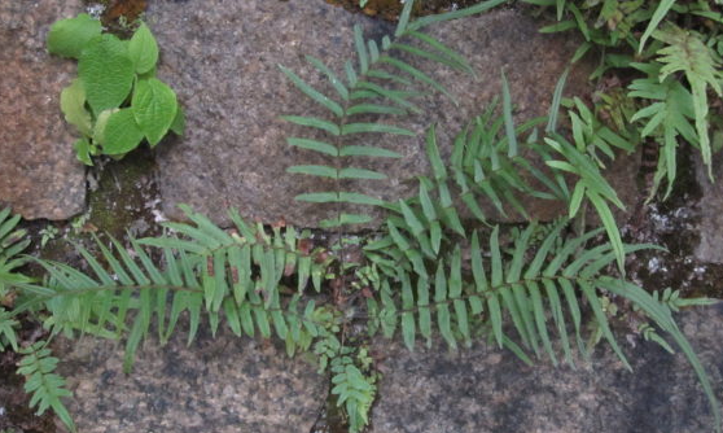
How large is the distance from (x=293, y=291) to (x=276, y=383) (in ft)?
0.97

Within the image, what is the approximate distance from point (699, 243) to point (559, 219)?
1.55 ft

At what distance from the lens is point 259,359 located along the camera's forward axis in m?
2.14

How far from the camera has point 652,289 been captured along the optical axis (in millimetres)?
2198

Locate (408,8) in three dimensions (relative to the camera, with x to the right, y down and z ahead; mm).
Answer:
(133, -585, 1979)

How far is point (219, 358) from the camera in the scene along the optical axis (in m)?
2.13

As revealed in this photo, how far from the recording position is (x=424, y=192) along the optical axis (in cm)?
200

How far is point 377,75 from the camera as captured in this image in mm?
1983

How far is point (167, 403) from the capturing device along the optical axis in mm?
2118

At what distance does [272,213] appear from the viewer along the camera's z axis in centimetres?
210

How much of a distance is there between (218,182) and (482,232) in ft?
2.69

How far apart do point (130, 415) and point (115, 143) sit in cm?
82

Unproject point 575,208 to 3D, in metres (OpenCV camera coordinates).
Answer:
(0.57, -0.02, 1.88)

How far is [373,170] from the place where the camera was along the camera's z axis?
6.94 ft

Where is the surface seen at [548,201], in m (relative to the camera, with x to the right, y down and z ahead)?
(0.57, -0.05, 2.14)

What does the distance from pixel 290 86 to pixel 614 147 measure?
0.99 metres

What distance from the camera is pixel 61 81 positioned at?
202cm

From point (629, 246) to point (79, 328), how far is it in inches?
63.1
